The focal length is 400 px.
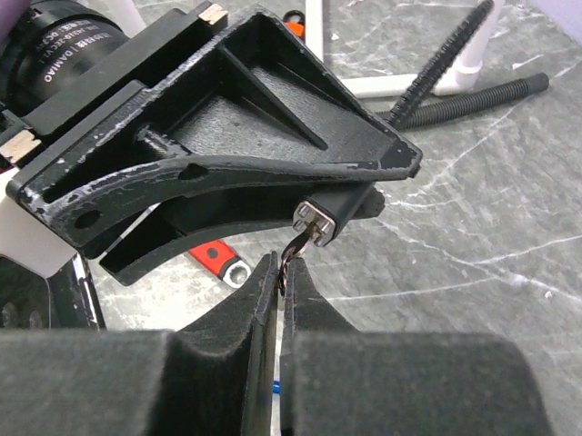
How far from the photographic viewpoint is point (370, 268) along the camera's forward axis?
44.4cm

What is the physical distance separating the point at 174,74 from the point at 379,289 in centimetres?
36.0

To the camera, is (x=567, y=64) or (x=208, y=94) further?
(x=567, y=64)

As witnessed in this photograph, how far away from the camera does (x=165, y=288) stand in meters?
0.467

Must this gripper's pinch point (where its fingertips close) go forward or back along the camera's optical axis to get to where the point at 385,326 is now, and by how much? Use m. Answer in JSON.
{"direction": "forward", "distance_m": 0.269}

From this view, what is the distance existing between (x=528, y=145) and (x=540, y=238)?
12.0 cm

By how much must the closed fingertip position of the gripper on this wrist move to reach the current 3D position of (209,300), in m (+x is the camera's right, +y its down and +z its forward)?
(-0.090, 0.076, 0.305)

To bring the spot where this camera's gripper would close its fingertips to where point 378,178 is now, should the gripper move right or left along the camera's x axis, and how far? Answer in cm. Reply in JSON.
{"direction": "right", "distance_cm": 3.4}

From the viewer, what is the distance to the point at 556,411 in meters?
0.369

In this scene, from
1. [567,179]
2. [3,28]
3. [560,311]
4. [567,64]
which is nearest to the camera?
[3,28]

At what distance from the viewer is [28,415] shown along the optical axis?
0.031 m

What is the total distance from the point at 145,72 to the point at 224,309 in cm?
8.8

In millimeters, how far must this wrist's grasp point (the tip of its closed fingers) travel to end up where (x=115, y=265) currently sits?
69

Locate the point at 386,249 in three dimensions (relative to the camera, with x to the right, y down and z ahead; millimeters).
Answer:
(109, 36, 449)

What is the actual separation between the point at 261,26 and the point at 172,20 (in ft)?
0.103

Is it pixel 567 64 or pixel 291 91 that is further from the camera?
pixel 567 64

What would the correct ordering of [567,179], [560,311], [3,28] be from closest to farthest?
[3,28] → [560,311] → [567,179]

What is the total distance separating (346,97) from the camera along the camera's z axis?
143 millimetres

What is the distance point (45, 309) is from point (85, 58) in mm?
98

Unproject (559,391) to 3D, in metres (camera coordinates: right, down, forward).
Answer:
(0.261, 0.168, 0.375)

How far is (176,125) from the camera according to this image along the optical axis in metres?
0.135

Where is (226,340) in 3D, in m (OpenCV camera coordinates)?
(-0.012, 0.022, 0.073)

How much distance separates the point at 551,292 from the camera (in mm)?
409

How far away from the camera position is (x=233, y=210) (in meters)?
0.168

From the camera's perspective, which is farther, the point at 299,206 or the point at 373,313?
the point at 373,313

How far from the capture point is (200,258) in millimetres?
459

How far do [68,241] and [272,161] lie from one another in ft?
0.214
